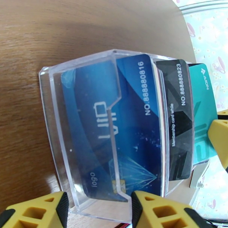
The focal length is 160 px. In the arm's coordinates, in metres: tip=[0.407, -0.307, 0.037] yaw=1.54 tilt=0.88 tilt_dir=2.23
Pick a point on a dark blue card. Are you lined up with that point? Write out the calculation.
Dark blue card: pixel (106, 123)
Going straight down, the gripper lands at: (105, 196)
Gap right in the picture ~ -0.010 m
Gap up in the picture ~ 0.046 m
Picture right, in the arm's axes = (cos(yaw), sin(yaw)) = (cos(1.54), sin(1.54)) = (0.031, 1.000)
Picture up, in the arm's axes = (-sin(yaw), cos(yaw)) = (-1.000, 0.031)
Move = gap right * picture right + gap up * picture up = -0.010 * (0.031, 1.000) + 0.046 * (-1.000, 0.031) = (-0.046, -0.009) m
Target = tip + move = (0.407, -0.307) + (-0.046, -0.009) = (0.361, -0.316) m
Length of the move = sqrt((-0.046)**2 + (-0.009)**2) = 0.047 m
Lined up (within 0.02 m)? 0.047 >= 0.02, so no
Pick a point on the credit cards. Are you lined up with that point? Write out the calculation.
Credit cards: pixel (135, 113)
Going straight down, the gripper lands at: (105, 196)
Gap right in the picture ~ -0.005 m (measured parallel to the ground, though from here the point appears right of the landing spot)
Gap up in the picture ~ 0.050 m
Picture right, in the arm's axes = (cos(yaw), sin(yaw)) = (cos(1.54), sin(1.54)) = (0.031, 1.000)
Picture up, in the arm's axes = (-sin(yaw), cos(yaw)) = (-1.000, 0.031)
Move = gap right * picture right + gap up * picture up = -0.005 * (0.031, 1.000) + 0.050 * (-1.000, 0.031) = (-0.050, -0.003) m
Target = tip + move = (0.407, -0.307) + (-0.050, -0.003) = (0.357, -0.310) m
Length of the move = sqrt((-0.050)**2 + (-0.003)**2) = 0.050 m
Lined up (within 0.02 m)? 0.050 >= 0.02, so no
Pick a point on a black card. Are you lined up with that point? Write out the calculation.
Black card: pixel (178, 123)
Going straight down, the gripper lands at: (105, 196)
Gap right in the picture ~ 0.027 m
Gap up in the picture ~ 0.045 m
Picture right, in the arm's axes = (cos(yaw), sin(yaw)) = (cos(1.54), sin(1.54)) = (0.031, 1.000)
Picture up, in the arm's axes = (-sin(yaw), cos(yaw)) = (-1.000, 0.031)
Move = gap right * picture right + gap up * picture up = 0.027 * (0.031, 1.000) + 0.045 * (-1.000, 0.031) = (-0.044, 0.028) m
Target = tip + move = (0.407, -0.307) + (-0.044, 0.028) = (0.363, -0.279) m
Length of the move = sqrt((-0.044)**2 + 0.028**2) = 0.052 m
Lined up (within 0.02 m)? 0.052 >= 0.02, so no
